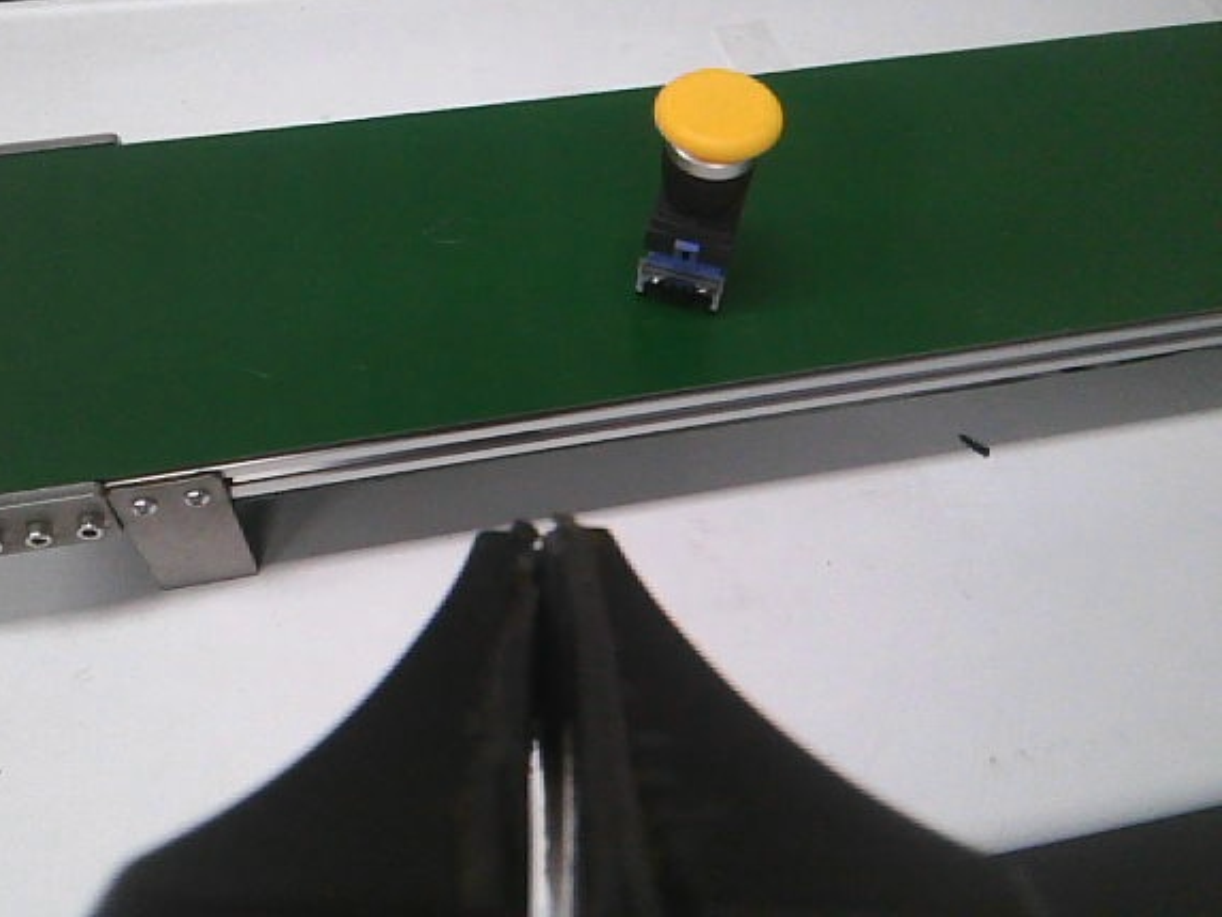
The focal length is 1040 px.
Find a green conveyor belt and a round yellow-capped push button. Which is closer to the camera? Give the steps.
Green conveyor belt: at (109, 310), depth: about 35.3 cm
Round yellow-capped push button: at (713, 111), depth: about 30.7 cm
Compare the depths: 30.7 < 35.3
Closer to the camera: round yellow-capped push button
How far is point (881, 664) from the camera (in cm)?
35.9
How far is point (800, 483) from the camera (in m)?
0.401
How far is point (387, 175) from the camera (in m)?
0.395
